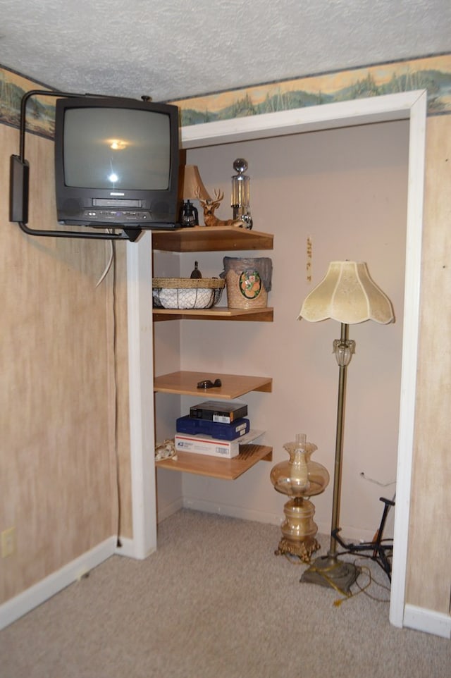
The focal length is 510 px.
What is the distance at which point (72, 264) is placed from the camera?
2.34 m

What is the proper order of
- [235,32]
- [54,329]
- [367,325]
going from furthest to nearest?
[367,325] > [54,329] > [235,32]

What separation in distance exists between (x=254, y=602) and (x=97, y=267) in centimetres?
170

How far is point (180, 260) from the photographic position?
10.3ft

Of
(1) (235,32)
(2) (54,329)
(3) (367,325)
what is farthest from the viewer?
(3) (367,325)

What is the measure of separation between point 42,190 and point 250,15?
3.54 feet

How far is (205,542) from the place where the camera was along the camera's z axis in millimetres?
2793

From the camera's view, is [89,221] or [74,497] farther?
[74,497]

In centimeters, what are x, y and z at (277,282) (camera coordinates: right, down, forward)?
(29, -32, 287)

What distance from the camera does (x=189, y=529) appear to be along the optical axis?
116 inches

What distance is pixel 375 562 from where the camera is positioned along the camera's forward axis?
2584 mm

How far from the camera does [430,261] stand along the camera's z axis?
6.45 feet

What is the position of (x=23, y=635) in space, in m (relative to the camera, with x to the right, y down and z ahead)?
(-0.80, 1.17, 2.03)

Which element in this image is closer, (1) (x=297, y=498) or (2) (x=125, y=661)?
(2) (x=125, y=661)

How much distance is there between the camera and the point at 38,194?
214cm

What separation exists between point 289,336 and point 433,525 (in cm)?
121

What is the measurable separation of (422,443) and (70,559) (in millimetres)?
1669

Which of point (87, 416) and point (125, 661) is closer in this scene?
point (125, 661)

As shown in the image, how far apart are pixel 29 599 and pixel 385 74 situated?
2584 millimetres

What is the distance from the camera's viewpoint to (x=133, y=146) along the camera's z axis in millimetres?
1951

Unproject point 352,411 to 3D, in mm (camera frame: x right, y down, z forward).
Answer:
(680, 386, 2746)

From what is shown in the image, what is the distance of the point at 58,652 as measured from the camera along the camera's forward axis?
76.7 inches

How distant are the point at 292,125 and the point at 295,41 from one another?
389 millimetres
